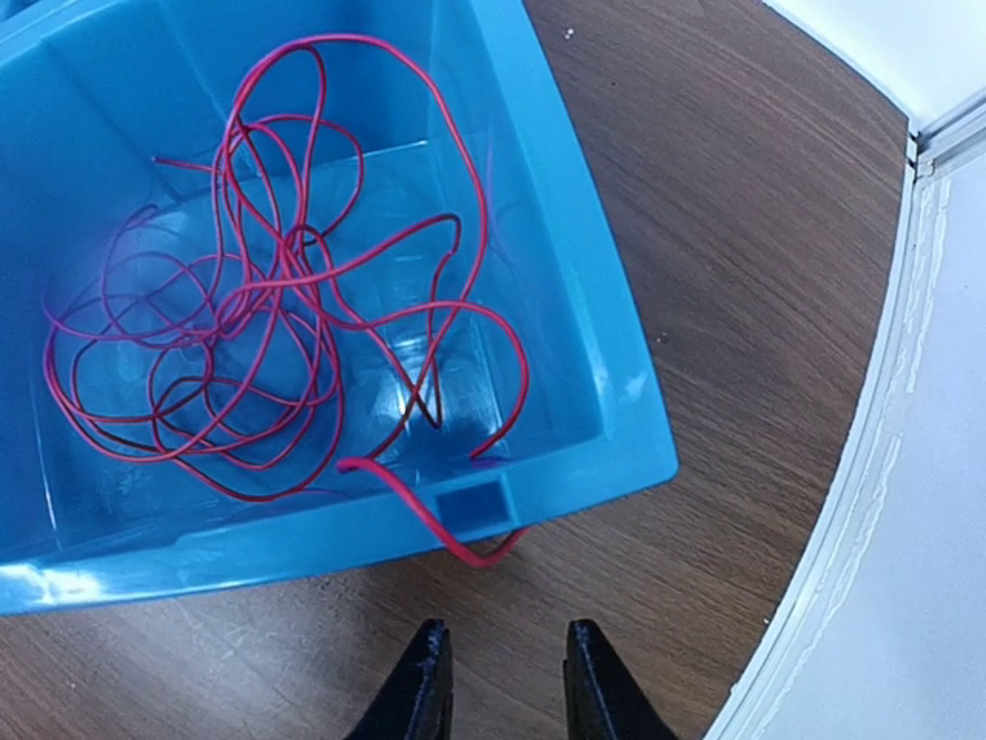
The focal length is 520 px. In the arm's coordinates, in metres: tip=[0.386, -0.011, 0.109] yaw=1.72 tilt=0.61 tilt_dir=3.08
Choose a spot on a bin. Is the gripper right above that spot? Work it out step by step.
Bin: at (593, 355)
Spot straight below the gripper: (471, 559)
Gap right in the picture ~ 0.013 m
Gap up in the picture ~ 0.055 m
Picture right, in the arm's axes = (cos(yaw), sin(yaw)) = (cos(1.72), sin(1.72)) = (-0.149, 0.989)
Picture up, in the arm's axes = (-sin(yaw), cos(yaw)) = (-0.989, -0.149)
Move = gap right * picture right + gap up * picture up = 0.013 * (-0.149, 0.989) + 0.055 * (-0.989, -0.149) = (-0.056, 0.005) m
Target = tip + move = (0.386, -0.011) + (-0.056, 0.005) = (0.330, -0.006) m
Length of the move = sqrt((-0.056)**2 + 0.005**2) = 0.056 m
Lined up (within 0.02 m)? 0.056 >= 0.02, so no
